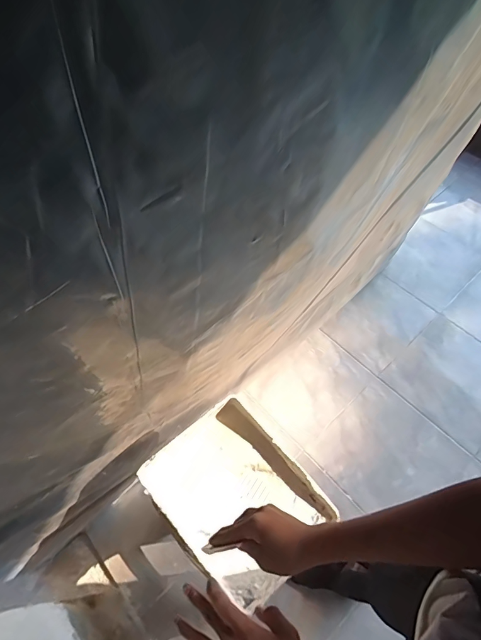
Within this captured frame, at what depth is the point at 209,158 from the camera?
0.365 meters

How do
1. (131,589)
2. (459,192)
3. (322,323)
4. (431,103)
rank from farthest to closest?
(459,192) → (322,323) → (131,589) → (431,103)

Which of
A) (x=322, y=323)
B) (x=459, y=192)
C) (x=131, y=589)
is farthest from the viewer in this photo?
(x=459, y=192)

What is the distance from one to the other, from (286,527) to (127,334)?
12.77 inches

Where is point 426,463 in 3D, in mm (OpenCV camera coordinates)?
(611, 472, 1290)

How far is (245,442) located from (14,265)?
27.88 inches

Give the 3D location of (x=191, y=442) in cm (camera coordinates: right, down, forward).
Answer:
(-11.2, 27.9, 89.1)

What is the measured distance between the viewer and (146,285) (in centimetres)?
45.7

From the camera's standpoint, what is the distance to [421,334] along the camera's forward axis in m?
1.517

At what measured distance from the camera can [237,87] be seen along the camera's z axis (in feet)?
1.074

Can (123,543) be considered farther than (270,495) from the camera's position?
Yes

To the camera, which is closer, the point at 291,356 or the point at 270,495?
the point at 270,495

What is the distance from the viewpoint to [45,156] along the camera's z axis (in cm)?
27.9

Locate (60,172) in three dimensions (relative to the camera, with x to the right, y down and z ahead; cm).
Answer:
(-13.3, -10.9, 29.1)

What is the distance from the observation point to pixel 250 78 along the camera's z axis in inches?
13.02

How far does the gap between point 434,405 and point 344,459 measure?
0.378 m

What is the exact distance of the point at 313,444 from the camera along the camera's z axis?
1344 mm

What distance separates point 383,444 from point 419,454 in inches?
4.61

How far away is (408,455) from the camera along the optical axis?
131.1 cm

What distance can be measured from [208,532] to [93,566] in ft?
2.089

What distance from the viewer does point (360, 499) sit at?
1244mm

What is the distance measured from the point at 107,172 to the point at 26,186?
6.0 cm

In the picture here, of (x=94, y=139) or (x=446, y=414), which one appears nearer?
(x=94, y=139)
